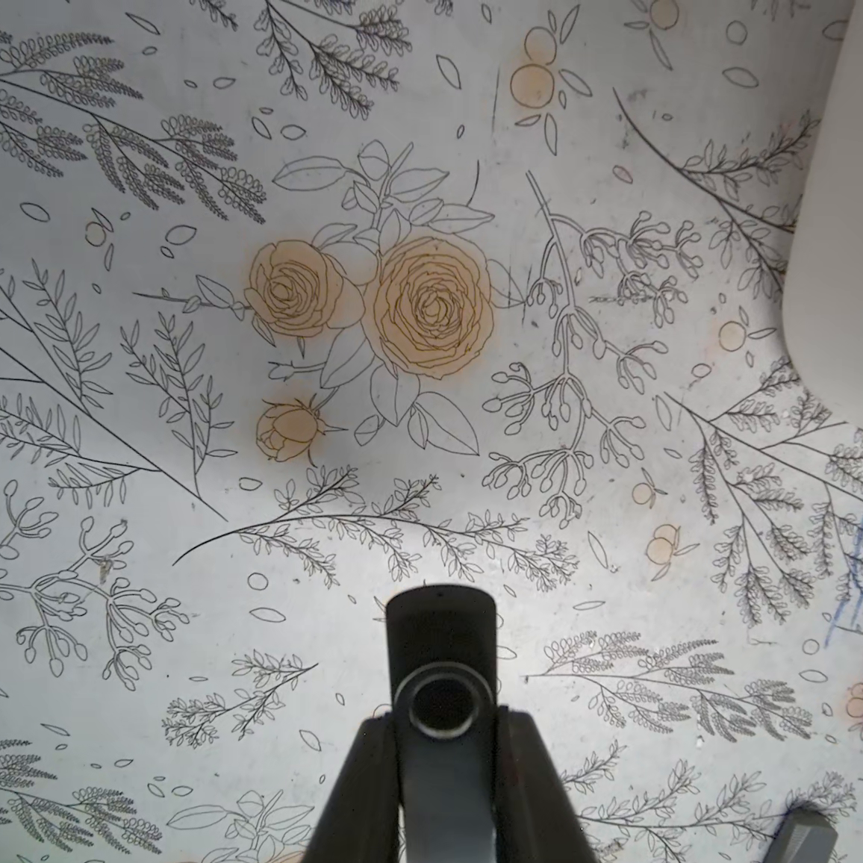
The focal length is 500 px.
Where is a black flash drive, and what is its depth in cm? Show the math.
Pixel: (437, 644)
Endpoints: (394, 731), (494, 730)
Span in the image = √((494 - 394)² + (731 - 730)²) = 100 px
Real span ≈ 1.7 cm
Distance = focal length · real span / span in the image = 500 · 1.7 / 100 = 8.5 cm
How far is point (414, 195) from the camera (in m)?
0.15
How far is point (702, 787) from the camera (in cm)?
18.9
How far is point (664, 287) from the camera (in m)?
0.16
